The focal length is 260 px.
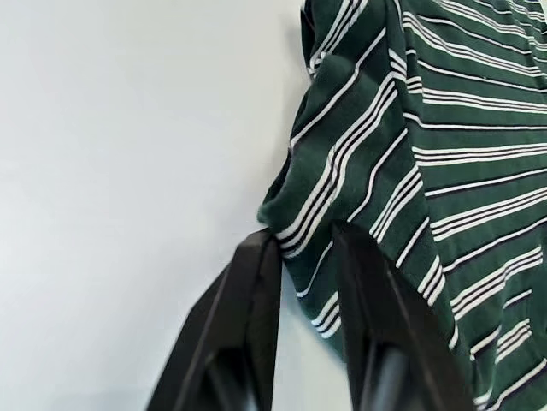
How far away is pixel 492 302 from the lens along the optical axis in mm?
145

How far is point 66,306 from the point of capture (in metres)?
0.081

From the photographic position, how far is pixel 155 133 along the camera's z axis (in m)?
0.099

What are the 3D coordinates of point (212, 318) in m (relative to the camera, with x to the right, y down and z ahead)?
(-0.016, 0.023, 0.061)

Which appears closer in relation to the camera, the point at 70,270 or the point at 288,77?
the point at 70,270

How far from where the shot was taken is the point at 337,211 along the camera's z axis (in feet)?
0.339

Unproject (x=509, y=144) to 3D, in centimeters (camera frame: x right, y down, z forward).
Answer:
(16.6, -5.4, 18.7)

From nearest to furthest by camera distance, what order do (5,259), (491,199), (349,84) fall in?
(5,259)
(349,84)
(491,199)

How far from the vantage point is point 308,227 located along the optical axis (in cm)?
9.5

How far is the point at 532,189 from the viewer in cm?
18.9

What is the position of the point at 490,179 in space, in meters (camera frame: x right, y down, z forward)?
(0.139, -0.027, 0.172)

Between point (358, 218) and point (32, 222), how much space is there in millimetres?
116

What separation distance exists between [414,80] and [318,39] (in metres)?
0.067

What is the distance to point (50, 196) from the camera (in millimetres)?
84

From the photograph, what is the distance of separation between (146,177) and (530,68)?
1.059 ft

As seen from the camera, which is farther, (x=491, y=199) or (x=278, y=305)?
(x=491, y=199)

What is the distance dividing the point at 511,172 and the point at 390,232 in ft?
0.436

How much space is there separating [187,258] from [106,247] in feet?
0.085

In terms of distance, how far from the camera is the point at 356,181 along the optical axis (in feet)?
0.371

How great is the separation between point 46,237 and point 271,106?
0.098 m

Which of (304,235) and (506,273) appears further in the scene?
(506,273)

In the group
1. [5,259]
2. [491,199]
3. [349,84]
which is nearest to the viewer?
[5,259]

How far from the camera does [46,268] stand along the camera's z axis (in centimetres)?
8.0
